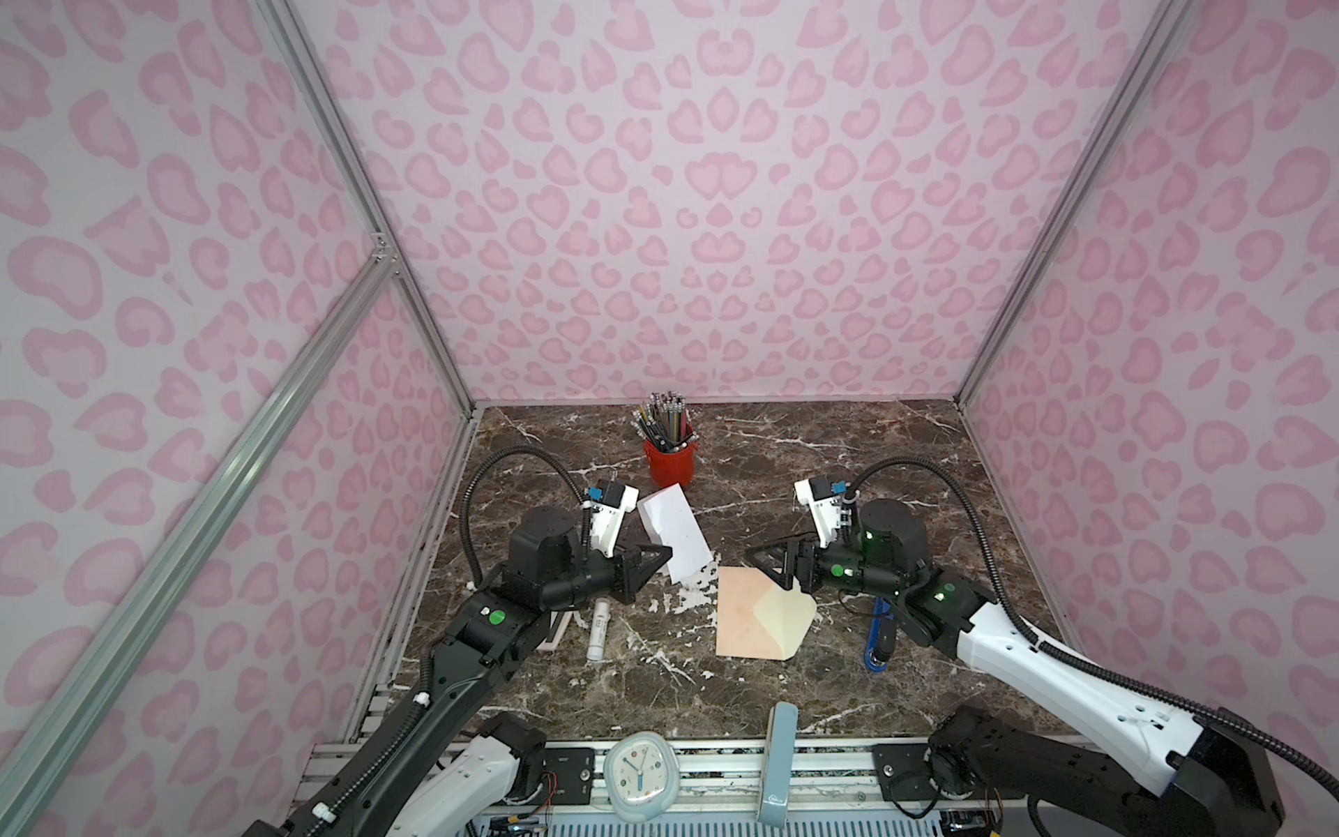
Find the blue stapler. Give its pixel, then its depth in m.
(870, 640), 0.869 m
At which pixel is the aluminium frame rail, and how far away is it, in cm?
(719, 791), 73.7 cm
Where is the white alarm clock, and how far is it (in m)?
(643, 771), 0.728 m
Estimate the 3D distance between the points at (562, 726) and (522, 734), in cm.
14.8
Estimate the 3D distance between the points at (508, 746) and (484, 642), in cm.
21.9
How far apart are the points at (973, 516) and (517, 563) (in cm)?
48.4
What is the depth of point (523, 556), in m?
0.54
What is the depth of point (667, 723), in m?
0.80
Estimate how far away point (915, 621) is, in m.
0.56
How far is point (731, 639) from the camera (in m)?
0.88
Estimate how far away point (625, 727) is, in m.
0.79
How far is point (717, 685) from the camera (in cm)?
83.2
